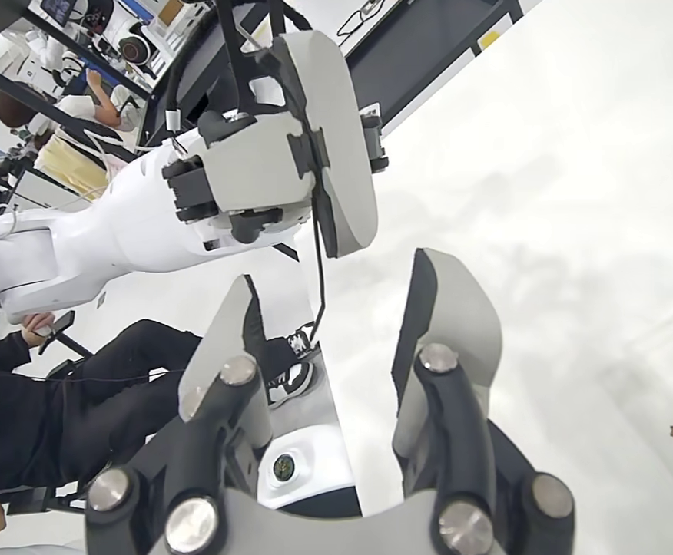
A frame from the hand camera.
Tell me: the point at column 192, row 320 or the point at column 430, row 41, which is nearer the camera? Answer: The point at column 430, row 41
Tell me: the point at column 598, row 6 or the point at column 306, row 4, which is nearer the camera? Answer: The point at column 598, row 6
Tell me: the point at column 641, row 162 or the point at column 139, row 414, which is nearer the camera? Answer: The point at column 641, row 162
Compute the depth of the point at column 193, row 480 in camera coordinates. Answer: Around 2.6 in
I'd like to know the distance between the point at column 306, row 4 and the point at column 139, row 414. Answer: Around 97.7 in
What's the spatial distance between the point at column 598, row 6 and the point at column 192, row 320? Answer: Around 67.4 in
